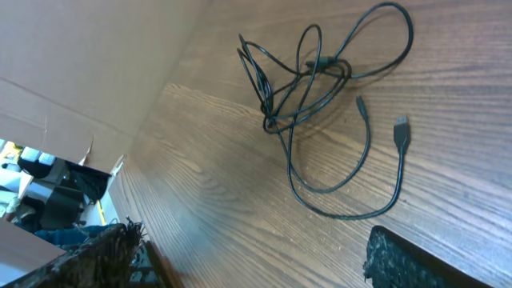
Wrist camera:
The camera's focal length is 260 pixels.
### Where does the black plug near 402,129 sit, left or right, with respect to the gripper?
right

### how far do the fingers have to go forward to get to the black plug near 402,129
Give it in millimetres.
217

